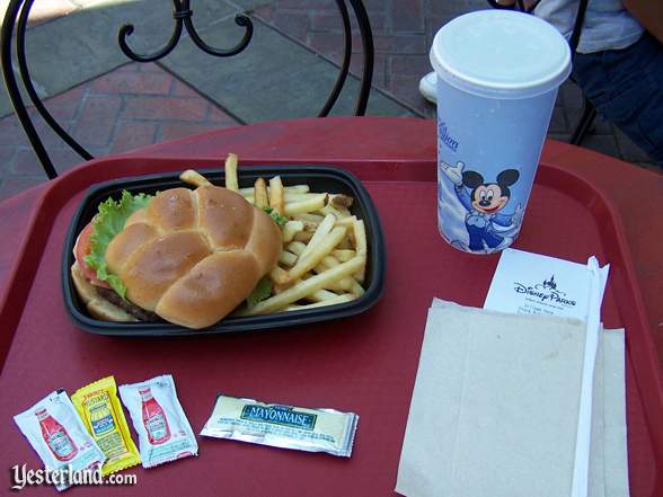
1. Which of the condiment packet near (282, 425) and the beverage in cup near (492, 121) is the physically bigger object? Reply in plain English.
The beverage in cup is bigger.
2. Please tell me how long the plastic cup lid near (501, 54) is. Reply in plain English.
Best guess, 91 mm.
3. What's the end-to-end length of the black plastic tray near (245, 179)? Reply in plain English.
245 mm or so.
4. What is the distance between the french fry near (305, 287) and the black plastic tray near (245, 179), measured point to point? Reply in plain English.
I'd say 137 mm.
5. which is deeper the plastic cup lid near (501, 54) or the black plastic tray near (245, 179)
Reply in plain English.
The black plastic tray is the more distant one.
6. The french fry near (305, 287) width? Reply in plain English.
roughly 11 mm
